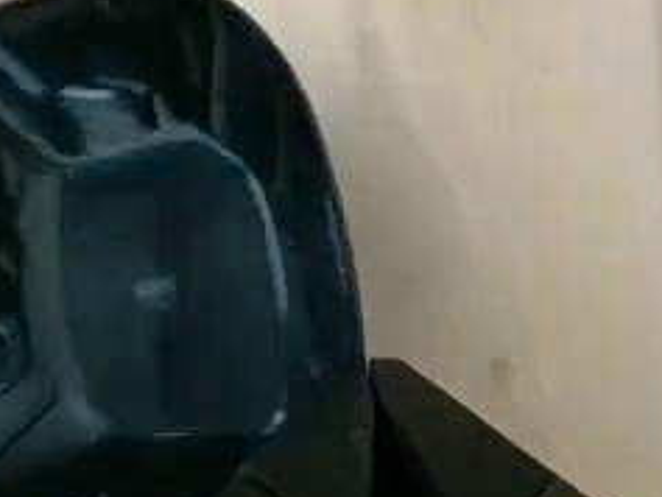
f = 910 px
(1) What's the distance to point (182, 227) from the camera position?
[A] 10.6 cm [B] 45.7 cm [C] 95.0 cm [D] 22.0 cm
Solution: A
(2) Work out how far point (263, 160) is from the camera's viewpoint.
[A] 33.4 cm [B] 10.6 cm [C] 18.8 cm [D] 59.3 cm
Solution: B
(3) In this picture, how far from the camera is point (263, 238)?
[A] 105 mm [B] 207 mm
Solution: A
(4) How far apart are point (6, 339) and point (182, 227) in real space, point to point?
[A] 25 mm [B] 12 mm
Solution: A
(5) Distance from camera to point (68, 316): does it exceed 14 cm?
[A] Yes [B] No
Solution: B
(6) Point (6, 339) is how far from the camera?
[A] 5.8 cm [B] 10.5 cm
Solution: B
